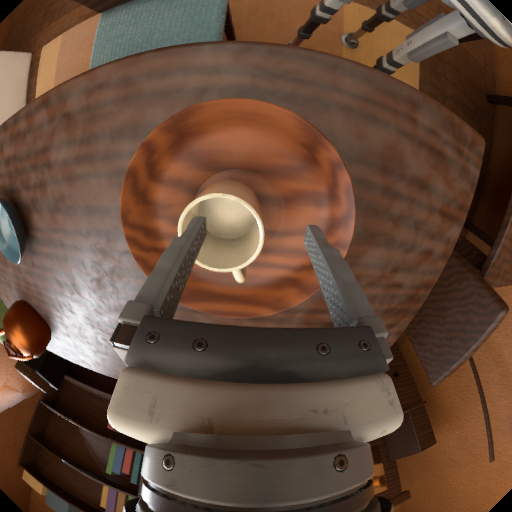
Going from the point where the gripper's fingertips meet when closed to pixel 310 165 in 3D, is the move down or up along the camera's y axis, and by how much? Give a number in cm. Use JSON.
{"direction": "up", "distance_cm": 8.4}

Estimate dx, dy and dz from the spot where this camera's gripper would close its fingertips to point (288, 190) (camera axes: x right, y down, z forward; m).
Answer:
(0.041, -0.061, 0.086)

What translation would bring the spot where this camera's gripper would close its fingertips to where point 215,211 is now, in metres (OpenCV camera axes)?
(-0.054, -0.037, 0.099)

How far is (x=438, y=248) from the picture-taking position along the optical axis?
1.022 ft

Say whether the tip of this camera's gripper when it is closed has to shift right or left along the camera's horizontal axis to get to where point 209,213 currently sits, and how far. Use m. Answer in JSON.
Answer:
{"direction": "left", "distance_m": 0.062}

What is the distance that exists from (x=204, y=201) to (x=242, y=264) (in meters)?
0.100

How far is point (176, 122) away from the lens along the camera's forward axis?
0.545 ft

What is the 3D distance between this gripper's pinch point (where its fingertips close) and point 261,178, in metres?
0.112

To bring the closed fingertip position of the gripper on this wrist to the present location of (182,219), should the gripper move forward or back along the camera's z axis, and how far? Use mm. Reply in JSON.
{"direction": "forward", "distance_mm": 31}

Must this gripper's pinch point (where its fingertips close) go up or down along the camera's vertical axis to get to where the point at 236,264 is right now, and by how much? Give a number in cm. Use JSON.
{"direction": "down", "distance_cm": 3.1}

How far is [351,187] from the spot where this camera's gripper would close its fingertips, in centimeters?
11.6

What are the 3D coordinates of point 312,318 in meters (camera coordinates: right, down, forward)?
(0.115, 0.127, 0.400)

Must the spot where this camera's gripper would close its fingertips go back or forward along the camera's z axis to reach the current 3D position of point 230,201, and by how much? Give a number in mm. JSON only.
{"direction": "forward", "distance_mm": 92}

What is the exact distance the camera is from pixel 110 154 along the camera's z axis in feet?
0.738

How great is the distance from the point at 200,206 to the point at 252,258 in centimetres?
10.5

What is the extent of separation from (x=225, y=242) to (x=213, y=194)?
0.335ft

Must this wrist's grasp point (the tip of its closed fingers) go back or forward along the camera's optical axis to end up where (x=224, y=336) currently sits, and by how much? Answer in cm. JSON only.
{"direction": "back", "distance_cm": 10.8}

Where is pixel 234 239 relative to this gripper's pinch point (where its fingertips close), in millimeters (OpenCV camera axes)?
(-30, -1, 118)

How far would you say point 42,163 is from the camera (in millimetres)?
209

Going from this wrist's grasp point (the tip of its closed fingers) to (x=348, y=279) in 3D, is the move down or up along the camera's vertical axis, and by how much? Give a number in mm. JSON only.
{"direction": "down", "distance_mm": 34}
